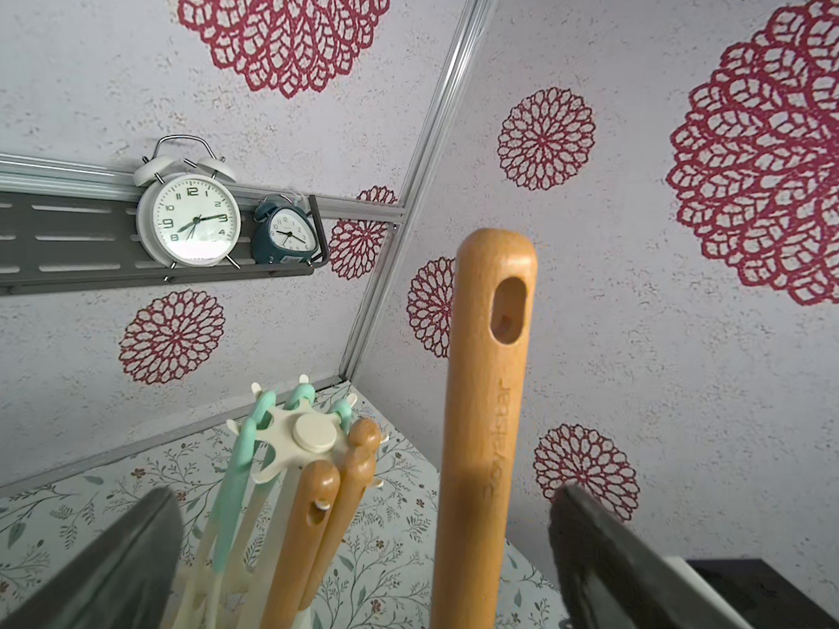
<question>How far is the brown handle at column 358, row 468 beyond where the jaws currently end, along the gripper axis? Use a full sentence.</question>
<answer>The brown handle at column 358, row 468 lies ahead of the gripper tips, along the gripper axis, by 10 centimeters.</answer>
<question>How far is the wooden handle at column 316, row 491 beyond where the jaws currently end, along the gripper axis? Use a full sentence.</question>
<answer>The wooden handle at column 316, row 491 lies ahead of the gripper tips, along the gripper axis, by 8 centimeters.</answer>
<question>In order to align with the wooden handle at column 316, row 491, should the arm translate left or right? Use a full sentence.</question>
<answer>Horizontally, the wooden handle at column 316, row 491 is offset from the gripper to the left.</answer>
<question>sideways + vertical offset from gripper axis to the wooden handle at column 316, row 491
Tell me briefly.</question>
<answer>The gripper should go 3 centimeters left and 10 centimeters down.</answer>
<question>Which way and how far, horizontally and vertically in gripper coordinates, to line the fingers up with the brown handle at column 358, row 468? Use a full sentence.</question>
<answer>It's 1 centimeter left and 11 centimeters down in the gripper's frame.</answer>
